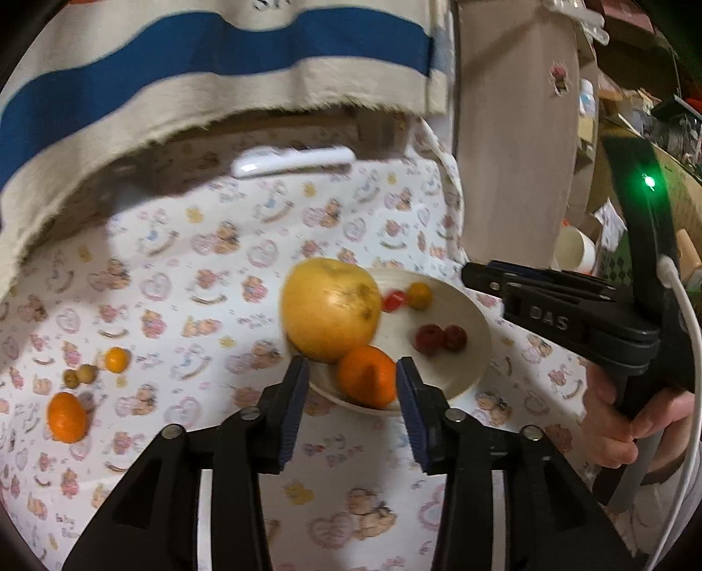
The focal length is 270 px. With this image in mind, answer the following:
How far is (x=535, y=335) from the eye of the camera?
0.885ft

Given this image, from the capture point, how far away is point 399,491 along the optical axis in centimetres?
14.0

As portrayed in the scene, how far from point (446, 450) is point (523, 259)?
383 mm

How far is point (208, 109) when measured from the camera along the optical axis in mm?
161

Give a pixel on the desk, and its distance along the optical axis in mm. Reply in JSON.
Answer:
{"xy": [184, 281], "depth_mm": 256}

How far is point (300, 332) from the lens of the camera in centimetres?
20.0

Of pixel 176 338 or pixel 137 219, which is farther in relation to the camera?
pixel 176 338

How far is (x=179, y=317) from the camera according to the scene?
10.28 inches

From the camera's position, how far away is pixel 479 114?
0.31m

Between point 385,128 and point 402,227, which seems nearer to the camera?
point 385,128

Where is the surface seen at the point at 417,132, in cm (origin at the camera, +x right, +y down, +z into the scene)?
(11.3, -26.9, 38.5)

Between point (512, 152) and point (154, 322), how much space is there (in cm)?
51.7

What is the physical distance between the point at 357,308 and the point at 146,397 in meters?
0.21

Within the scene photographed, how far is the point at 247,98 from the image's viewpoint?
234mm

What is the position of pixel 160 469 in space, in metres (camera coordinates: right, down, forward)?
(-0.052, 0.049, 0.048)

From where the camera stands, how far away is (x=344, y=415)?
19.1 cm

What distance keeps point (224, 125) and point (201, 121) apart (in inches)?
7.81
